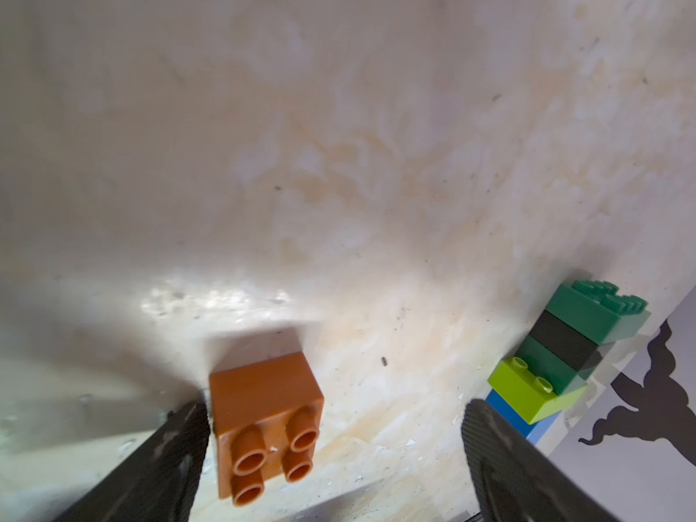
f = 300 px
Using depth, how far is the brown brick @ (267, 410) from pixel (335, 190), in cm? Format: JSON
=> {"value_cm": 6.2}
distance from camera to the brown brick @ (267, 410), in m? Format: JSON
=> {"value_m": 0.086}
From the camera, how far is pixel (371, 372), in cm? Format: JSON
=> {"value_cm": 13.5}
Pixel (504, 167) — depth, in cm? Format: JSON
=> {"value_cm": 11.3}
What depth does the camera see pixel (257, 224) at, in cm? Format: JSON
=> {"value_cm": 7.4}
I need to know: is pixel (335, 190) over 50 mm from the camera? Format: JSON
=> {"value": true}
